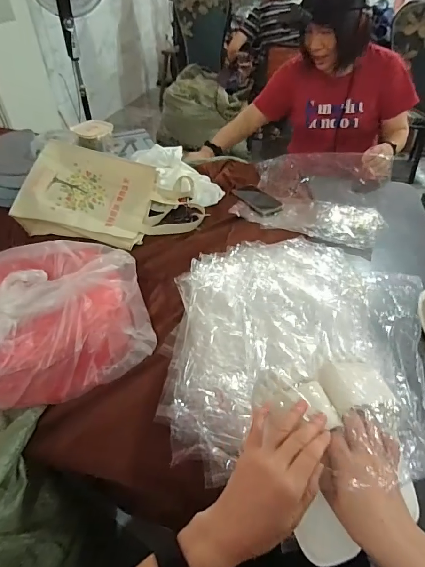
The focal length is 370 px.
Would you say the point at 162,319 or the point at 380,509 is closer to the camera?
the point at 380,509

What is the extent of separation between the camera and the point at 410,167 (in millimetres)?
2119

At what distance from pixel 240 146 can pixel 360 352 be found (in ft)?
7.096

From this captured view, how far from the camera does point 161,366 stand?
61.5 centimetres

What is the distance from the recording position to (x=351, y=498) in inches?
14.39

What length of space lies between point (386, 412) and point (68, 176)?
860 mm

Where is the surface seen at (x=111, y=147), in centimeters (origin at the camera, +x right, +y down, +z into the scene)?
(-30.8, -41.9, 115.4)

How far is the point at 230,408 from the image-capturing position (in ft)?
1.749

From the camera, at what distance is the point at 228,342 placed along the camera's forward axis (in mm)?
623

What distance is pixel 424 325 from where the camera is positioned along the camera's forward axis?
67.6 cm

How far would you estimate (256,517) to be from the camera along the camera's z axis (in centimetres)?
34.4

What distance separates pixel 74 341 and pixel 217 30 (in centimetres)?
240.5

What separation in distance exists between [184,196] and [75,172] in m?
0.275

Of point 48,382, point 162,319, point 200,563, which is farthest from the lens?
point 162,319

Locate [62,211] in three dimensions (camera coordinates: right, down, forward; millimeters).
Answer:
(-348, -167, 876)

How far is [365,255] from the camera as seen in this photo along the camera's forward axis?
0.849m

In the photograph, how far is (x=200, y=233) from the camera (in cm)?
91.1

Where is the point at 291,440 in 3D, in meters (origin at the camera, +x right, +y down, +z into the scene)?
(0.087, 0.172, 0.395)

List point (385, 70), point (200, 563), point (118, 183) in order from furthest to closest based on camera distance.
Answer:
point (385, 70)
point (118, 183)
point (200, 563)

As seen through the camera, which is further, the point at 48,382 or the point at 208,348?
the point at 208,348

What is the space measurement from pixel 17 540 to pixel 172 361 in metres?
0.315

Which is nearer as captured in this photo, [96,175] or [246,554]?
[246,554]

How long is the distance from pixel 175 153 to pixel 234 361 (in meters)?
0.660
